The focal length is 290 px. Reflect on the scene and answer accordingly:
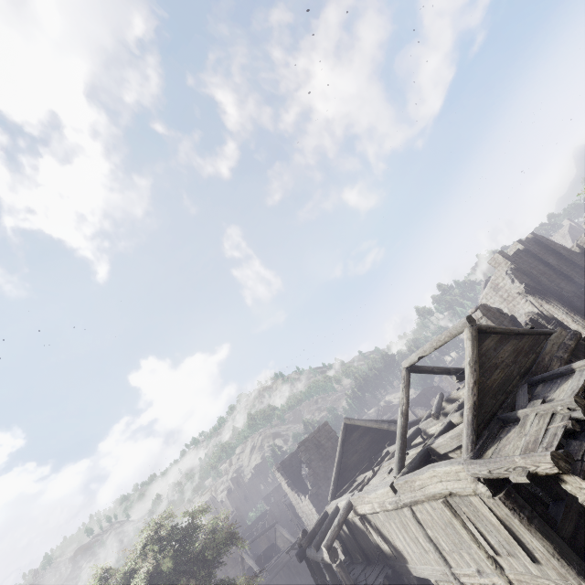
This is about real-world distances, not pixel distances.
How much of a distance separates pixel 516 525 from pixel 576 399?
357 cm

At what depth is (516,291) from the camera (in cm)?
2483

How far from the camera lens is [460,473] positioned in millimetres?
8445

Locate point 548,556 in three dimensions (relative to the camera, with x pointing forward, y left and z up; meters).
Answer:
(6.95, -6.09, -6.27)

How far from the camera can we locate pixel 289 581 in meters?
29.9

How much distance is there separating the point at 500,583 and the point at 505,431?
4.44 meters

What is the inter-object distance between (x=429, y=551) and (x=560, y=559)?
5569 millimetres

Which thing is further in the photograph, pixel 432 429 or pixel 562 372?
pixel 432 429

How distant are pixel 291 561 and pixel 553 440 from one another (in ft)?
116

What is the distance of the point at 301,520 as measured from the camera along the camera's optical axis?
1624 inches

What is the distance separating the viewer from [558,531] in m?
7.25

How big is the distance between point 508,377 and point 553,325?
45.4 ft

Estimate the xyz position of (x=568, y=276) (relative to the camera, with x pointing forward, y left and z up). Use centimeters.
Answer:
(2822, -2659, 154)

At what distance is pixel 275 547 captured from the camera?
37.5 m

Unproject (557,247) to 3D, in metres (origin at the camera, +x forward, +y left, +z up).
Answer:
(32.16, -29.09, 4.97)

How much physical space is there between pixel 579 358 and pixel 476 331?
4627 mm

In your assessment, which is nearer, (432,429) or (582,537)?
(582,537)

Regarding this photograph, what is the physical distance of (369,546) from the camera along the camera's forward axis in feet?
48.8

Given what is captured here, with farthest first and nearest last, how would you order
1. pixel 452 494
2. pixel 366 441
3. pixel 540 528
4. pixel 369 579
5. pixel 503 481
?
pixel 366 441 > pixel 369 579 > pixel 452 494 > pixel 503 481 > pixel 540 528

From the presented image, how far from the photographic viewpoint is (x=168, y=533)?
1861cm

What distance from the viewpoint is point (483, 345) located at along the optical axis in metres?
11.2

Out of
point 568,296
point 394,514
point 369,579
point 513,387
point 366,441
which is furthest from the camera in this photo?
point 568,296

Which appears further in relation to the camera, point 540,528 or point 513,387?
point 513,387
